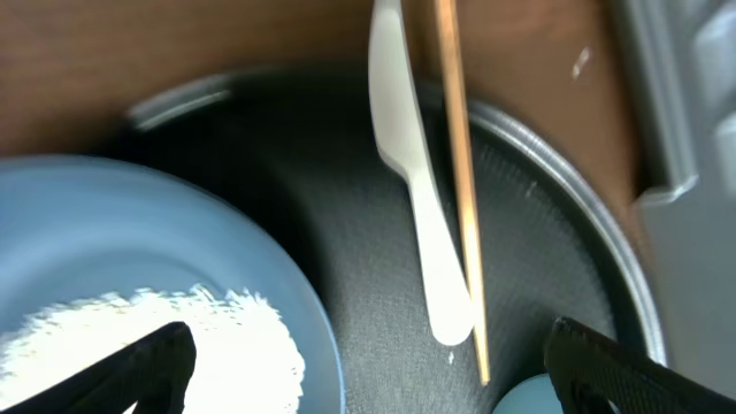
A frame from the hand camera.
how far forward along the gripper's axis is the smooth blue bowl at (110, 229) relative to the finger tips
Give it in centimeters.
Around 8.0 centimeters to go.
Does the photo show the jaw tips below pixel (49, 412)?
No.
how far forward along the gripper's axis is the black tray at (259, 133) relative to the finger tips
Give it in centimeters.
Around 11.4 centimeters to go.
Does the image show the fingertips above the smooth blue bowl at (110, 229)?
No.
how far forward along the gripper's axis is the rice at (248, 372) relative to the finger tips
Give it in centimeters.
Around 6.3 centimeters to go.
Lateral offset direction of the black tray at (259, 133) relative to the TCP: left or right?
Should be left.
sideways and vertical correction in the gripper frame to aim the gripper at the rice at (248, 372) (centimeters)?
Move the gripper 6.2 centimeters to the left and 8.7 centimeters down.
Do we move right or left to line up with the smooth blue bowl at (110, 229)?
My answer: left.
